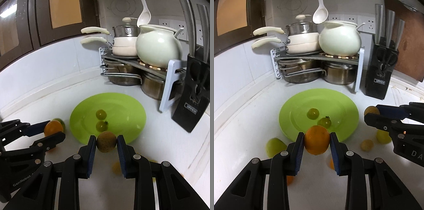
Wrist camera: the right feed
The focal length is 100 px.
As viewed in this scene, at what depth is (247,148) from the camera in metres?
0.194

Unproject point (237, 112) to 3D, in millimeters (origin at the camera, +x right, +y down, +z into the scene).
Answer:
(-330, 27, 302)

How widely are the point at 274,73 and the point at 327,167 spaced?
47.9cm

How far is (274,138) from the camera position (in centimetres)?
17.6

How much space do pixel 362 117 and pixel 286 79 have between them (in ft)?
1.227

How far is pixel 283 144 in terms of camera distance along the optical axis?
0.178m

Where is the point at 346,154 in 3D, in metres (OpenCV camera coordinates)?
(0.024, 0.041, 0.074)

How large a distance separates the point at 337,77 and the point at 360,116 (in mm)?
191

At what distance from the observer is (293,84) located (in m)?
0.433

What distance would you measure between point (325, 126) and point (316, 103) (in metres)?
0.106

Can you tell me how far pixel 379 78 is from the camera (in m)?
0.293

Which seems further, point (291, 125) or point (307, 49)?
point (307, 49)

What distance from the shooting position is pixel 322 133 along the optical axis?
0.106m

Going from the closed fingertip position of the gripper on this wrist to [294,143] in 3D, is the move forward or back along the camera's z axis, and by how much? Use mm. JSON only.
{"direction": "back", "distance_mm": 35}

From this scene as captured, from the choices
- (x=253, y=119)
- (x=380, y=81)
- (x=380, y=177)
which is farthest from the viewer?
(x=380, y=81)

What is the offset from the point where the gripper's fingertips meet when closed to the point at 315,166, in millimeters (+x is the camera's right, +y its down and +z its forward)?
(-3, 83, 42)

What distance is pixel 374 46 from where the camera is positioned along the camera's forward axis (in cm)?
22.5

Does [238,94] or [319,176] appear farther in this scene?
[238,94]

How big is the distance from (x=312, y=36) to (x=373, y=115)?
1.224 ft

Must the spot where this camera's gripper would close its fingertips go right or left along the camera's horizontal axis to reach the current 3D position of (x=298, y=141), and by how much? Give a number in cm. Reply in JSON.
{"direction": "left", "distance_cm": 1.8}

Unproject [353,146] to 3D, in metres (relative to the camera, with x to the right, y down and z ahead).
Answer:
(0.079, 0.094, 0.201)

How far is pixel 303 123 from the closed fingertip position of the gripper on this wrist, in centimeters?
13.2

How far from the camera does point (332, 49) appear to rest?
0.287m

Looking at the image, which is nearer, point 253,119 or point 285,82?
point 253,119

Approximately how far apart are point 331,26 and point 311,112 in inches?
10.71

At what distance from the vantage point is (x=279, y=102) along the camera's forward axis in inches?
13.33

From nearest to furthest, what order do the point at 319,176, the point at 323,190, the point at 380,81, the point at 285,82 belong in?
the point at 323,190 < the point at 319,176 < the point at 380,81 < the point at 285,82
